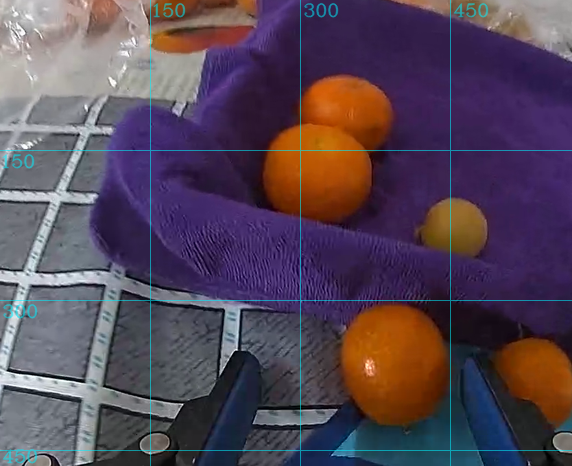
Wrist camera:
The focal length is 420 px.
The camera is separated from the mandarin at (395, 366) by 0.106 m.
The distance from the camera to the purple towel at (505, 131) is 0.213 m.
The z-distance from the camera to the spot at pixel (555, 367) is 0.104 m.
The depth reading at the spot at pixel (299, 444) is 0.113 m.
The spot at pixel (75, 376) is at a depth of 0.115 m.
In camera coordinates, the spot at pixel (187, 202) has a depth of 0.120 m.
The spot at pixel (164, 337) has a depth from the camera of 0.132 m.
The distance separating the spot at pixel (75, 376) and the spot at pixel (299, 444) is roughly 0.073 m.
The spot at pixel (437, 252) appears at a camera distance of 0.115 m.
